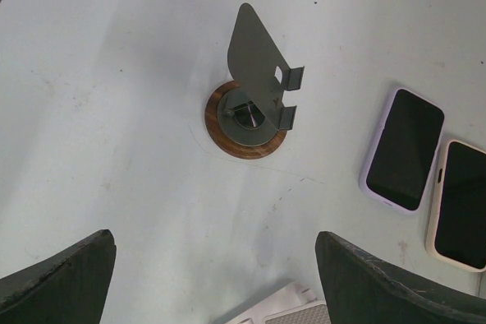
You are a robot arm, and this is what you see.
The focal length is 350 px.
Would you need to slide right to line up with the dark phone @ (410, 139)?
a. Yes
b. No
a
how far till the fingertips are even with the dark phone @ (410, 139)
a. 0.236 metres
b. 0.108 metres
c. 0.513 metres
a
